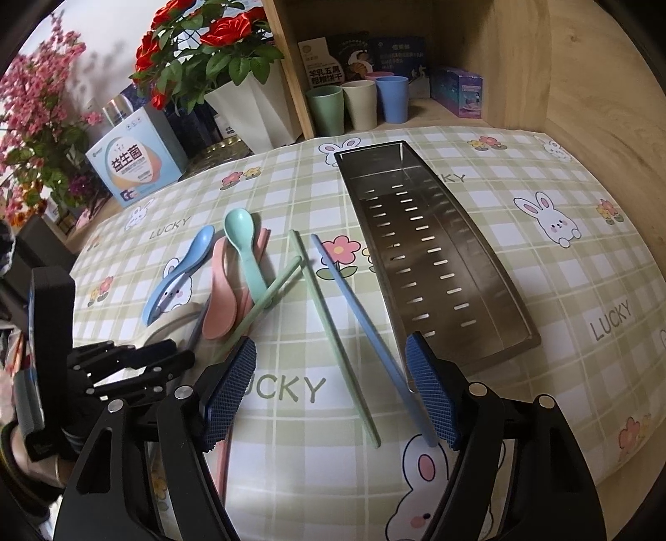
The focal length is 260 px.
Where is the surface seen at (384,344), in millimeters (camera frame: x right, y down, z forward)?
(42, 52, 188)

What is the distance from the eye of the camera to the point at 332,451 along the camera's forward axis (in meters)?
0.148

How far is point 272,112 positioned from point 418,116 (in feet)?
1.095

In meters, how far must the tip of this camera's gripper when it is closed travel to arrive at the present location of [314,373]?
0.069

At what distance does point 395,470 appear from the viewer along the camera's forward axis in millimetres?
131

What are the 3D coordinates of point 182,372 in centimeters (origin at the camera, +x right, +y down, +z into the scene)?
(-13.9, 9.1, 20.4)

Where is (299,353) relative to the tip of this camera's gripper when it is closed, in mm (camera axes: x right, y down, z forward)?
(-24, 24, 69)

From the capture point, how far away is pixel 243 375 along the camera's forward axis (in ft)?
0.320

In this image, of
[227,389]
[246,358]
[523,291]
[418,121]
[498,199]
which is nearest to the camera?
[227,389]

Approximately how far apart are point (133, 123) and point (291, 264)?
23.26 inches

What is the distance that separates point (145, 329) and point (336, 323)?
0.673 ft

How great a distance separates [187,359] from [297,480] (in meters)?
0.139

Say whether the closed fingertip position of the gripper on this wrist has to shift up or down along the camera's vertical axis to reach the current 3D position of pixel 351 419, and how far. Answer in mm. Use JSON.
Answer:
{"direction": "down", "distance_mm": 63}

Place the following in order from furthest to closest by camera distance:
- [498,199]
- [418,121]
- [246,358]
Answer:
[418,121], [498,199], [246,358]

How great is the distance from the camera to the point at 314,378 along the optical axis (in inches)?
7.22

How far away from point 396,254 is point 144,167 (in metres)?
0.674

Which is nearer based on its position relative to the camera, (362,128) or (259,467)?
(259,467)

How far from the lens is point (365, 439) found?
149 millimetres

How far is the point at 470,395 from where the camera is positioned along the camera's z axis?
0.066 m

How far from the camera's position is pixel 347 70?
0.473 meters

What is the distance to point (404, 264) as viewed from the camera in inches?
8.98

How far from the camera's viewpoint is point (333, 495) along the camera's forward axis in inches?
5.01

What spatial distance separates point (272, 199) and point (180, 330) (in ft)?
0.677

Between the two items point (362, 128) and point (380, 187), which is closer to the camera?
point (380, 187)

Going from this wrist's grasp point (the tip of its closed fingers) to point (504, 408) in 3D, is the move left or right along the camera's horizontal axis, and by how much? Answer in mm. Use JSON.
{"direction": "right", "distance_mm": 53}

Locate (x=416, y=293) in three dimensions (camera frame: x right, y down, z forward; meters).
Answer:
(0.073, 0.014, 0.208)

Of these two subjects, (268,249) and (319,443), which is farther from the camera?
(268,249)
